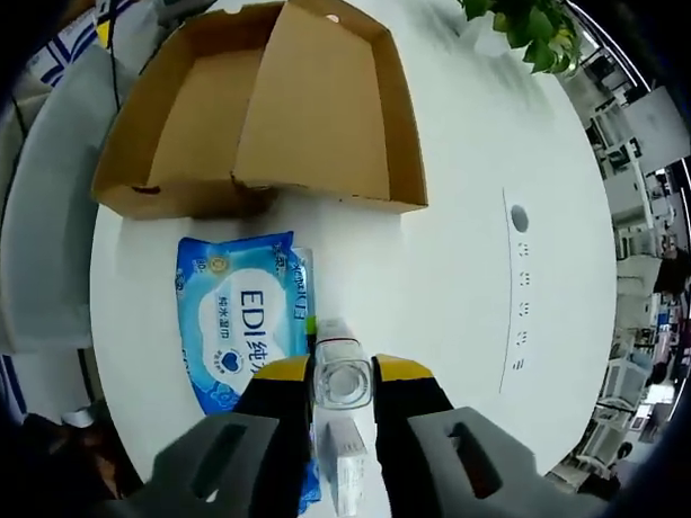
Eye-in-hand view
Of the two, the point at 362,418 and the table located at 466,279, the one nearest the camera is the point at 362,418.
The range from the camera to the point at 397,175 is 220 mm.
The z-distance from the camera to the point at 233,213 is 204 mm.
